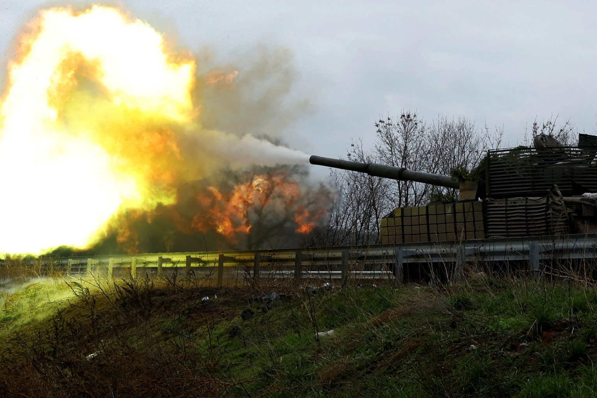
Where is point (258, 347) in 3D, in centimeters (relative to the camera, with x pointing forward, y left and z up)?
(1298, 60, -225)

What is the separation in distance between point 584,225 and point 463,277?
584 centimetres

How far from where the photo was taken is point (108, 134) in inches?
1302

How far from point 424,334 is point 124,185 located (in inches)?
1038

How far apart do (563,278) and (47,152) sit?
2493 centimetres

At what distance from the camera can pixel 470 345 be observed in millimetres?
9108

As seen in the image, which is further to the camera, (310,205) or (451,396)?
(310,205)

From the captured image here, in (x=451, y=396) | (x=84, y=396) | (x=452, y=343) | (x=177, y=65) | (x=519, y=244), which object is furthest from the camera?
(x=177, y=65)

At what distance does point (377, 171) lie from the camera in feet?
83.9

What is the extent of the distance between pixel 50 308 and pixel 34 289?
3770 mm

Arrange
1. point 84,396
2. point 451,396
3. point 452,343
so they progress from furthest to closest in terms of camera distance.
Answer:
point 84,396 → point 452,343 → point 451,396

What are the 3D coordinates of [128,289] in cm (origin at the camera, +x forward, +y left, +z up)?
(2056, 410, -216)

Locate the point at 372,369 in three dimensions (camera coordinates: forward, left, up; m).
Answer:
(9.77, -0.85, -1.95)

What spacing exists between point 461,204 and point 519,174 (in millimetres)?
1654

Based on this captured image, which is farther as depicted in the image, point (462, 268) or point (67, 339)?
point (67, 339)

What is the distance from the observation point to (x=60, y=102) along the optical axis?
32.6m

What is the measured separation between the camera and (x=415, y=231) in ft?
75.8

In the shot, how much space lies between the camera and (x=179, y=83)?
32939mm

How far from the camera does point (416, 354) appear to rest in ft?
30.8

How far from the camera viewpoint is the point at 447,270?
50.0 ft

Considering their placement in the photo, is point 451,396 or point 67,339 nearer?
point 451,396

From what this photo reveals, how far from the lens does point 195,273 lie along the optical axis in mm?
23952

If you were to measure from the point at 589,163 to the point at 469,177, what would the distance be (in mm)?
3057
